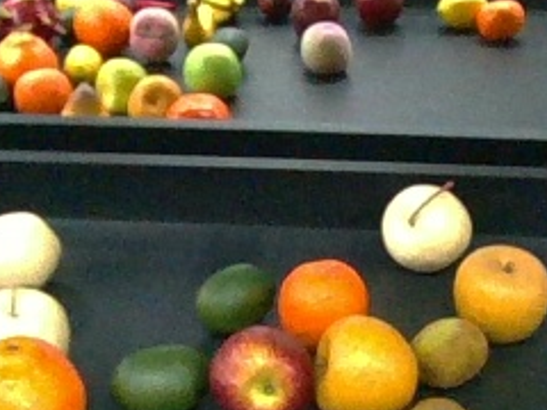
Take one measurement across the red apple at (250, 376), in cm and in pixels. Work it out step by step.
True size ≈ 7.9 cm
Edge pixels: (210, 376), (313, 376)
Size in pixels = 313 - 210 = 103 px
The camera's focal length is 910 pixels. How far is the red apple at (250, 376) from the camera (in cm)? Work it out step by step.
Distance from the camera = focal length · true size / size in pixels = 910 · 7.9 / 103 = 69.8 cm
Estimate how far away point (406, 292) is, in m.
0.882
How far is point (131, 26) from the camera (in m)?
1.491
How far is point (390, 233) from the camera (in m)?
0.904
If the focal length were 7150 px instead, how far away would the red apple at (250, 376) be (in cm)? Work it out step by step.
Distance from the camera = focal length · true size / size in pixels = 7150 · 7.9 / 103 = 548.4 cm
